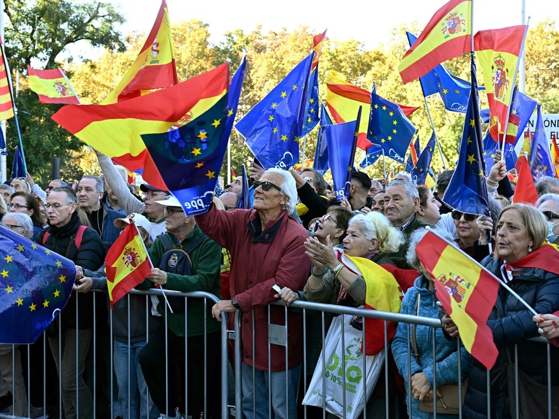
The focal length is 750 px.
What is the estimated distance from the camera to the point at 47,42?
26.4 metres

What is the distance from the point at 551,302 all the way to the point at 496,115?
9.80 feet

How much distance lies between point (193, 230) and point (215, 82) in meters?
1.35

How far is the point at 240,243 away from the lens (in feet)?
17.8

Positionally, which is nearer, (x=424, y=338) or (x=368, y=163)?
(x=424, y=338)

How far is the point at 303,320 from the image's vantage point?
4959mm

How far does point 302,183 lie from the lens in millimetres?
6920

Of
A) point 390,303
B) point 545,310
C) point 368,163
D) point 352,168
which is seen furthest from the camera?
point 368,163

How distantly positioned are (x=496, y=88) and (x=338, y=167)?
182cm

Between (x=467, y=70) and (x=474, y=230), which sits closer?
(x=474, y=230)

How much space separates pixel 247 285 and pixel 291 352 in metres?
0.55

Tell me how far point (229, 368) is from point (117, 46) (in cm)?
2379

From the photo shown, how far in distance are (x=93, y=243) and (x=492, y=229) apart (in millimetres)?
3205

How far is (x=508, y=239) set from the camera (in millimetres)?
4141

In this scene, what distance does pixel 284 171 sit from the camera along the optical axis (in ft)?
18.2

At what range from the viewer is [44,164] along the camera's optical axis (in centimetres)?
2633

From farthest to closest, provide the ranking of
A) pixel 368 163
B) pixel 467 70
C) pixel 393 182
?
pixel 467 70 → pixel 368 163 → pixel 393 182

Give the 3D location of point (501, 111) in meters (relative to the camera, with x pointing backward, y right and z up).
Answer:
(-6.52, 1.92, 0.85)

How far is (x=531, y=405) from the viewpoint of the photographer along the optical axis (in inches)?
156

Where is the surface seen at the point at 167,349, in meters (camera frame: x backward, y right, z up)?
(-5.58, -0.83, -1.03)

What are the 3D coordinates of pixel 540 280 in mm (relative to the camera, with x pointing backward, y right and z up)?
(-3978, 1370, -374)

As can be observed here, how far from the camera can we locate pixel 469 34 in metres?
6.97
